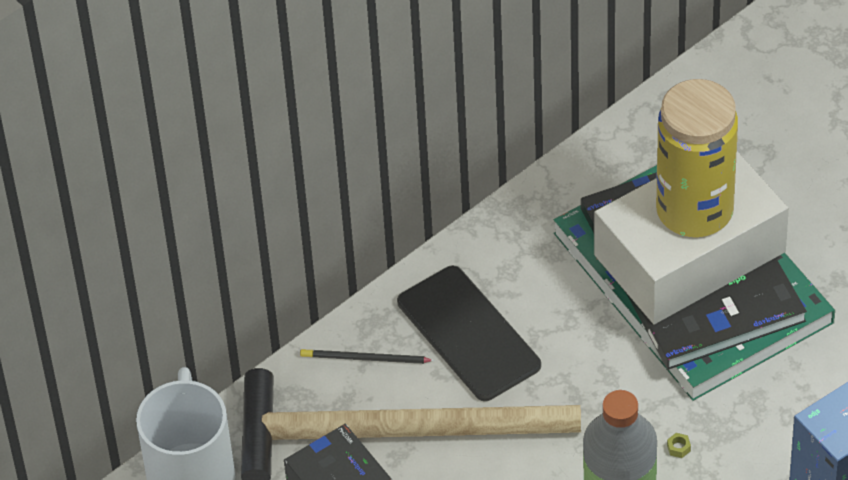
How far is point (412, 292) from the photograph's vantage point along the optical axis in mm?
3324

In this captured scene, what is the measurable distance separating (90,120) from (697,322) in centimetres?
57.7

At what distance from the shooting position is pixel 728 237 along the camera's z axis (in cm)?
322.7

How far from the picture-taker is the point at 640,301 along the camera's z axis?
325.6 centimetres

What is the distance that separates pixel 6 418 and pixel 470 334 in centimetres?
44.0

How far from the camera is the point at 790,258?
334.1cm

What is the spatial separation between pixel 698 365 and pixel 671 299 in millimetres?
65

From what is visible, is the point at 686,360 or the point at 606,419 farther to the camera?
the point at 686,360

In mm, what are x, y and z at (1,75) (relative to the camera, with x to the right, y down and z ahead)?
(-354, -138, 3020)

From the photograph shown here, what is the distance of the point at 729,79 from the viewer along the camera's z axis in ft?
11.40

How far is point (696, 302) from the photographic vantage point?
10.720 feet

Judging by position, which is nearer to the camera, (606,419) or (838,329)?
(606,419)

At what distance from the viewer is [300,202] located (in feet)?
11.40

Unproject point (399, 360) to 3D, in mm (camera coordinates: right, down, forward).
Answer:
(-22, 110, 3282)

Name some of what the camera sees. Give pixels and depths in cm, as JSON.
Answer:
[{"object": "pen", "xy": [364, 356], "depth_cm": 328.4}, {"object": "hammer", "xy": [380, 422], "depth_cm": 321.8}]

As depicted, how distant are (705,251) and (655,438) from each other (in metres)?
0.22

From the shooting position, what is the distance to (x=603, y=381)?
3.27 m
